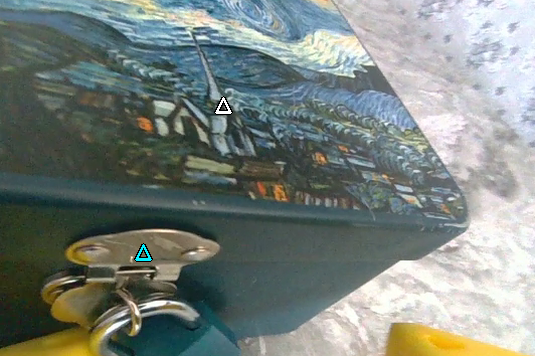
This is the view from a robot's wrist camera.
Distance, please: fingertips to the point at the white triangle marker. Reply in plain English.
5.6 centimetres.
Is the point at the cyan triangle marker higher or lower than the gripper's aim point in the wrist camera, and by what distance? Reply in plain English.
Approximately 3.7 centimetres up.
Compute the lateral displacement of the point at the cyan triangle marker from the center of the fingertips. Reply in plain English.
Should be 1.7 centimetres to the left.
